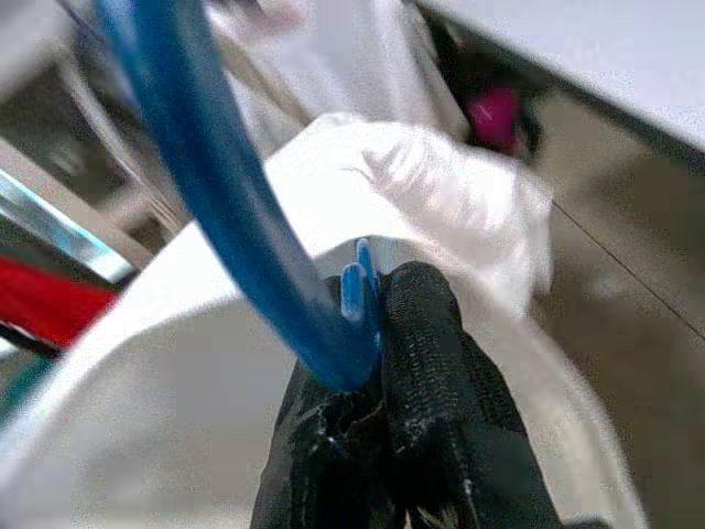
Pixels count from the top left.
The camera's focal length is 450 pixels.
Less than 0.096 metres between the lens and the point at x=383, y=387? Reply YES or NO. YES
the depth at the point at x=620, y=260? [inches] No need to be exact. About 38 inches.
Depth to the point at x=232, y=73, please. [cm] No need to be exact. Approximately 45 centimetres.
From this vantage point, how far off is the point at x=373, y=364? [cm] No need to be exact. That's 6 centimetres.
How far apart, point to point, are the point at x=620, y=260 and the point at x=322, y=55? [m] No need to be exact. That's roughly 0.79 metres.
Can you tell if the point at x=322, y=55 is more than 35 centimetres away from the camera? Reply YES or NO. YES
